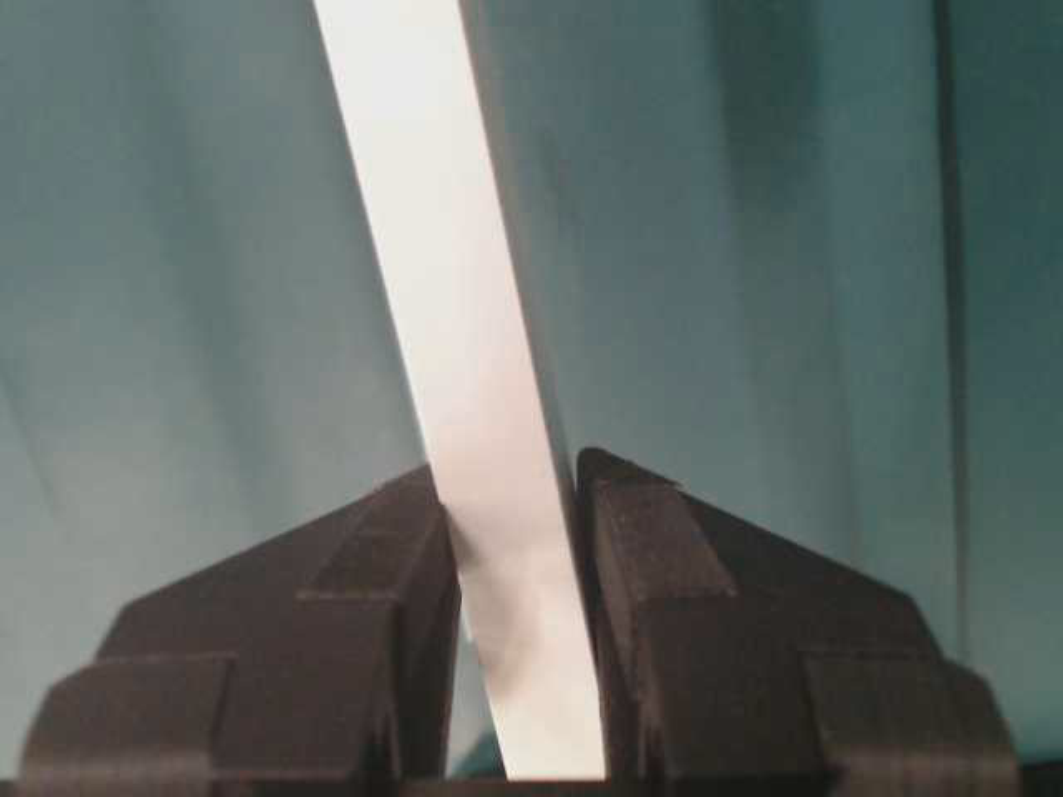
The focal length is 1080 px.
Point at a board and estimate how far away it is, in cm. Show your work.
Pixel: (434, 218)
Opposite edges: (413, 398), (535, 373)
Apparent size = sqrt((535 - 413)^2 + (398 - 373)^2) = 125 px
Physical size: about 1.5 cm
Distance from the camera = focal length * physical size / apparent size = 1080 * 1.5 / 125 = 13.0 cm
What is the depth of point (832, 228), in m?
0.36
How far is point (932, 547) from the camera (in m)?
0.41
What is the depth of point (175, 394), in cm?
38.8
